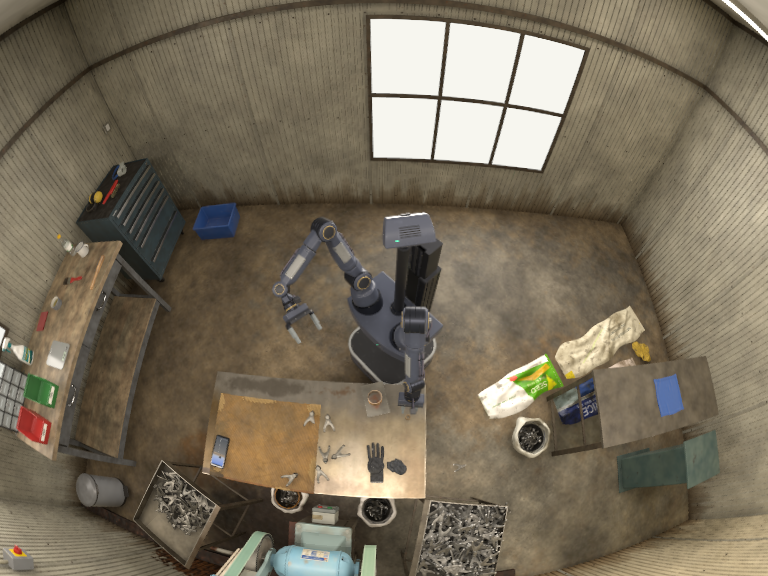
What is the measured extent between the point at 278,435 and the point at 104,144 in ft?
9.27

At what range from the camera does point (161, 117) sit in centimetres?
210.9

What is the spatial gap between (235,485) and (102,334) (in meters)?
1.70

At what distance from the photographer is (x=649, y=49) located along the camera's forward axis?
1395 mm

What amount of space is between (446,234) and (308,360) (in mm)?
1600

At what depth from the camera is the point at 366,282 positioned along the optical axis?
5.192ft

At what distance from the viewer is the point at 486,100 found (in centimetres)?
206.5

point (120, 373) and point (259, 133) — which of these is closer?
point (120, 373)

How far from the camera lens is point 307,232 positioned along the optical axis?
9.522ft

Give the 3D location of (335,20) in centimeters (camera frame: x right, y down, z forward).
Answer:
(-30.7, -169.2, 159.9)

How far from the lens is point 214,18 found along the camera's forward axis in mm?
1460

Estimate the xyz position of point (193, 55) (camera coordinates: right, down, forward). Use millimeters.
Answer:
(-1378, -1682, 1695)

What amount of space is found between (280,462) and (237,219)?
93.55 inches

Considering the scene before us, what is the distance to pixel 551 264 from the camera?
2736mm

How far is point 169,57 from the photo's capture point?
165.6 centimetres

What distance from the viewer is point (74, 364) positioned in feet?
4.31

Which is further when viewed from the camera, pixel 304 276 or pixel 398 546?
pixel 304 276

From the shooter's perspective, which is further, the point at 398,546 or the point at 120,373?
the point at 120,373

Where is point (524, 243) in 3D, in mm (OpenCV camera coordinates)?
(1299, -412, 2854)

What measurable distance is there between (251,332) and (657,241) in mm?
3786

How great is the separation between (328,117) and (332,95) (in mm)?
200
